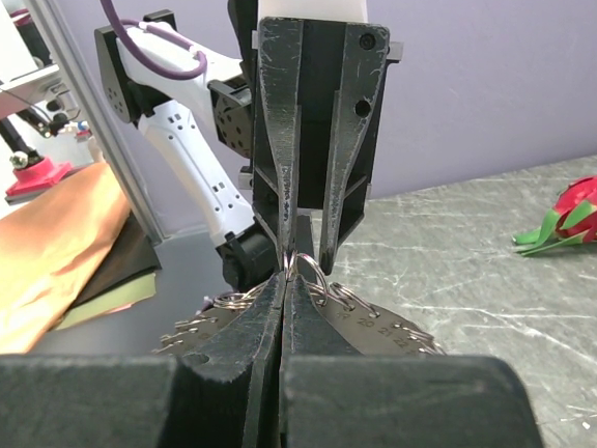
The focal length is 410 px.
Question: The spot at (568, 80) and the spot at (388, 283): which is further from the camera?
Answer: spot at (568, 80)

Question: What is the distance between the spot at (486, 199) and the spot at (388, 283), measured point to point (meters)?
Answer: 0.282

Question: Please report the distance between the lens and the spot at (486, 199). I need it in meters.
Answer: 0.754

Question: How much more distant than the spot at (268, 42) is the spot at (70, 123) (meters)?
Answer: 1.033

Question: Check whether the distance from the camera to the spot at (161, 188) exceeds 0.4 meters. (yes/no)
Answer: Yes.

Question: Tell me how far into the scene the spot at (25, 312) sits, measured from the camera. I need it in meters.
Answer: 0.684

